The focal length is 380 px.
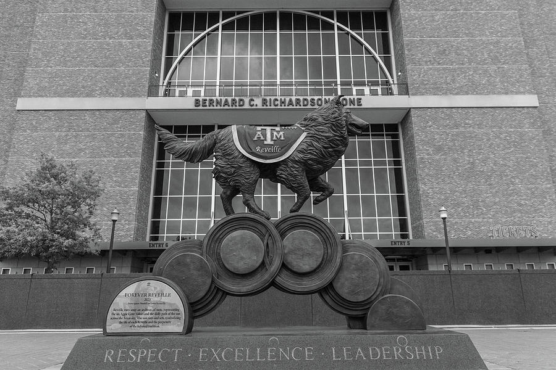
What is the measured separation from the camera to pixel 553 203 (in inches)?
878

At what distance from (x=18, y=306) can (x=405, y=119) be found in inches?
928

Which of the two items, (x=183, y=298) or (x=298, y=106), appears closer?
(x=183, y=298)

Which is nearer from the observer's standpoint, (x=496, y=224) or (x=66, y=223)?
(x=66, y=223)

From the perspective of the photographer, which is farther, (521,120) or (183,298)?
(521,120)

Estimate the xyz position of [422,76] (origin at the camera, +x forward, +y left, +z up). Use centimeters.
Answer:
(2461, -943, 710)

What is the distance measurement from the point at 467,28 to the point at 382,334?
2566 centimetres

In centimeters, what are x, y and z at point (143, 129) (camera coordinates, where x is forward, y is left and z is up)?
(2380, 846, 352)

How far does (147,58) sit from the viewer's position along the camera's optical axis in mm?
24969

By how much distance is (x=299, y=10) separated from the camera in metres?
28.2

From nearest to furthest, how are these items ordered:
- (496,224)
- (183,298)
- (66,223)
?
(183,298), (66,223), (496,224)

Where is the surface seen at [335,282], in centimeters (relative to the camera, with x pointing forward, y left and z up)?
(687, -104, -177)

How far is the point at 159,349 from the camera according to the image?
19.2 ft

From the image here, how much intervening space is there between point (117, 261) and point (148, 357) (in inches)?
731

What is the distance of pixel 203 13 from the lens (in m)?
28.6

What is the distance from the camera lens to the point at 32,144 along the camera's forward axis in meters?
23.3

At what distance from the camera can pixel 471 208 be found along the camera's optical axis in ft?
73.2

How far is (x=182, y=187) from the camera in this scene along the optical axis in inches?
1005

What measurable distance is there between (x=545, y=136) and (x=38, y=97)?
33.1 meters

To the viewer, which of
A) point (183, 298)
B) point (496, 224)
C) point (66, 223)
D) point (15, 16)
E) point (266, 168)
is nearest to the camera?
point (183, 298)

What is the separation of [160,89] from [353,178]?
1479 centimetres

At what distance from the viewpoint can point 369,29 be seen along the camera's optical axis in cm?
2825

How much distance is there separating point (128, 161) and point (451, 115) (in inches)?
804
